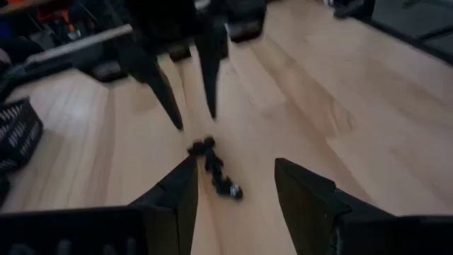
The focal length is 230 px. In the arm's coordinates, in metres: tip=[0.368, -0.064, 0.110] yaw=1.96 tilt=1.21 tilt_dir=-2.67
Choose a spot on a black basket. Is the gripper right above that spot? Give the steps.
Black basket: pixel (21, 123)
Going straight down, the gripper lands at: (273, 254)
Error right in the image ≈ -0.336 m
Error up in the image ≈ 0.188 m
Image right, in the arm's axes = (cos(yaw), sin(yaw)) = (cos(1.96), sin(1.96)) = (-0.379, 0.925)
Image up, in the arm's axes = (-sin(yaw), cos(yaw)) = (-0.925, -0.379)
Move = error right * image right + error up * image up = -0.336 * (-0.379, 0.925) + 0.188 * (-0.925, -0.379) = (-0.047, -0.382) m
New position = tip + move = (0.368, -0.064) + (-0.047, -0.382) = (0.321, -0.446) m
Length of the move = sqrt((-0.047)^2 + (-0.382)^2) = 0.385 m
Lined up (within 0.02 m)? 0.385 >= 0.02, so no
